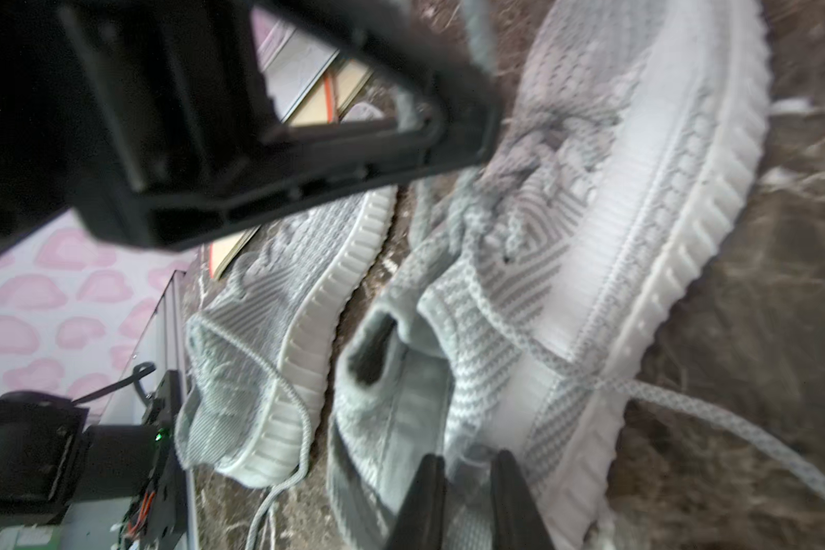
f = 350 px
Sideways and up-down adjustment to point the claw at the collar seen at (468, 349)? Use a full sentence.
Before approaching the collar seen at (468, 349), the arm must first move 1 mm to the right and 29 mm up.

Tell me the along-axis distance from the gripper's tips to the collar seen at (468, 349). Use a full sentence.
In the gripper's forward direction, the gap from the tips to the collar seen at (468, 349) measures 13 mm.

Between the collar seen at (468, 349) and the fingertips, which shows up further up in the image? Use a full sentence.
The collar seen at (468, 349) is further up in the image.

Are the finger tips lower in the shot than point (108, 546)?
No.

